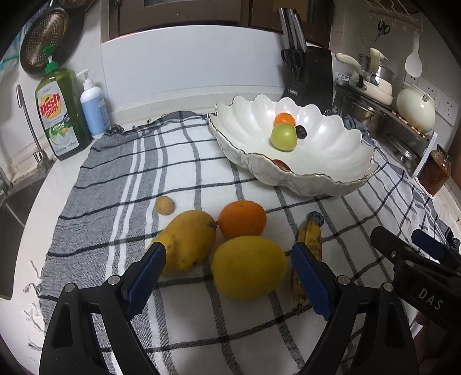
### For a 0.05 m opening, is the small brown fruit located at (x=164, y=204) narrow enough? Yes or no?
Yes.

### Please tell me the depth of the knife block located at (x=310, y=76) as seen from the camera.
35.6 cm.

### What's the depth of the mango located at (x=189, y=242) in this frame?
14.6 cm.

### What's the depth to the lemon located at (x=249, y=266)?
11.7 cm.

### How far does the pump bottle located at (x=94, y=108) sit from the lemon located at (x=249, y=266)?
44.6 cm.

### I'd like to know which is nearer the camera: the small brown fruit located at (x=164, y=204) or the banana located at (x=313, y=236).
The banana.

